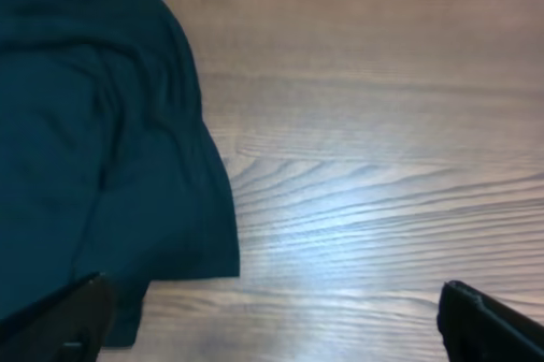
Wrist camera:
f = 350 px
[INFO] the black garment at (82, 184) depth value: 295 millimetres
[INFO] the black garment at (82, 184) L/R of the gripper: left
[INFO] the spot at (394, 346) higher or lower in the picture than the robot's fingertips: lower
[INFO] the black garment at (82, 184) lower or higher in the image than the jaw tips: higher
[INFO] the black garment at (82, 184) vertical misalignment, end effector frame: down: 69 millimetres
